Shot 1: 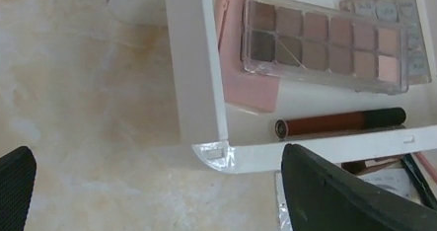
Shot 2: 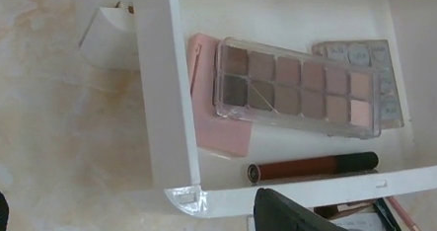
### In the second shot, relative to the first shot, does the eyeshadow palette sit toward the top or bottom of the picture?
bottom

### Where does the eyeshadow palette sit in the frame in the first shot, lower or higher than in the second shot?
higher

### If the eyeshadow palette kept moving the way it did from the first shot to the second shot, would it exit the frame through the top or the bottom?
the bottom

